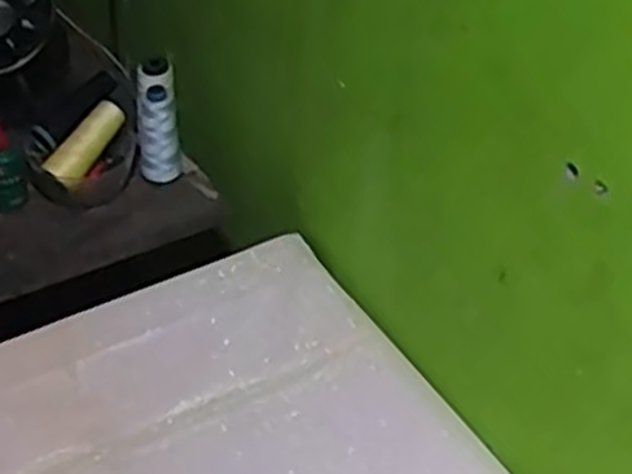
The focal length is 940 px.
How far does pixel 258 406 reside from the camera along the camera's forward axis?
85.8cm

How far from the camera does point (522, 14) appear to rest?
64.8 centimetres

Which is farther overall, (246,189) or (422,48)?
(246,189)

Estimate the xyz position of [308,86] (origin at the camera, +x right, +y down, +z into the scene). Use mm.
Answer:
(-9, -150, 951)

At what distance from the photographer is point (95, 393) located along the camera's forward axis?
84.3 centimetres

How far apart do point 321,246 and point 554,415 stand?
0.348 m

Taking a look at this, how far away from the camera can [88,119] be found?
3.407 feet

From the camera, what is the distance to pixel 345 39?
0.871 meters

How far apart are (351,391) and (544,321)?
0.225 m

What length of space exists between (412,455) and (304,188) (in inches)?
12.57

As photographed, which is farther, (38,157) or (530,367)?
(38,157)

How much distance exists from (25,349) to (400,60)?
1.418 feet

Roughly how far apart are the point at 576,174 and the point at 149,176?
22.31 inches

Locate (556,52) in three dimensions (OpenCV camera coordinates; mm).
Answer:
(150, -117, 633)

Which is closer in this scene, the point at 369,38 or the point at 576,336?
the point at 576,336

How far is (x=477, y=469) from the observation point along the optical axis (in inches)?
32.40

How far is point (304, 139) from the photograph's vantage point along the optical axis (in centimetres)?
98.7

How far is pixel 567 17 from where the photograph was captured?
61.8 centimetres

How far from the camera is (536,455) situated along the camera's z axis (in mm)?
769

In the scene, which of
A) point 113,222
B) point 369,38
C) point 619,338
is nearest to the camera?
point 619,338

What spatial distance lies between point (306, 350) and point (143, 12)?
0.551 m

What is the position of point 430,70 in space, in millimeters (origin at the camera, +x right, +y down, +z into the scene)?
(85, -127, 743)

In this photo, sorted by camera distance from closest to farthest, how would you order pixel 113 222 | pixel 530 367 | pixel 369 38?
pixel 530 367 < pixel 369 38 < pixel 113 222
